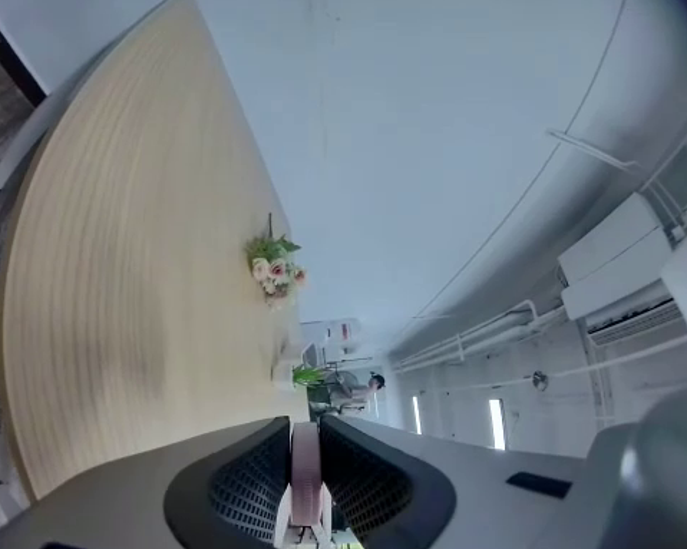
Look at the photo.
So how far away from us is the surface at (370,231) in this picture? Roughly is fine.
The surface at (370,231) sits about 134 cm away.
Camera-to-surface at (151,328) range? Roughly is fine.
The surface at (151,328) sits about 12 cm away.
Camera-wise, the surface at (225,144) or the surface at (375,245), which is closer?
The surface at (225,144) is nearer the lens.
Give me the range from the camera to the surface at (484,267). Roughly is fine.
That's 202 cm.
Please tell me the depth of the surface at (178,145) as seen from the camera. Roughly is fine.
Depth: 19 cm.
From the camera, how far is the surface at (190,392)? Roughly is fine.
Approximately 15 cm.
